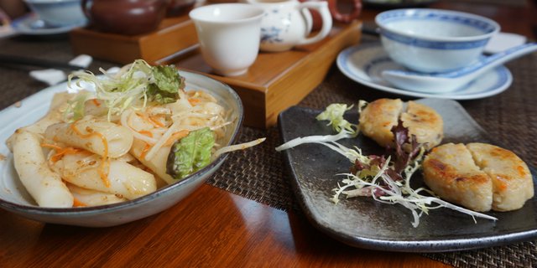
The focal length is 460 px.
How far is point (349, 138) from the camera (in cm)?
32.1
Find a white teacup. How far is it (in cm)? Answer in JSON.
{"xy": [228, 36], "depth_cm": 34.6}
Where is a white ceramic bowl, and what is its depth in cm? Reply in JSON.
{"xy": [434, 38], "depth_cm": 37.3}
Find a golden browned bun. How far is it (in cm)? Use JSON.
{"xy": [478, 177], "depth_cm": 25.7}
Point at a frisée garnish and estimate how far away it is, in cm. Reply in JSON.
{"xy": [380, 167], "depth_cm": 27.8}
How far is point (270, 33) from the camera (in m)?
0.40
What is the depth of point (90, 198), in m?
0.25
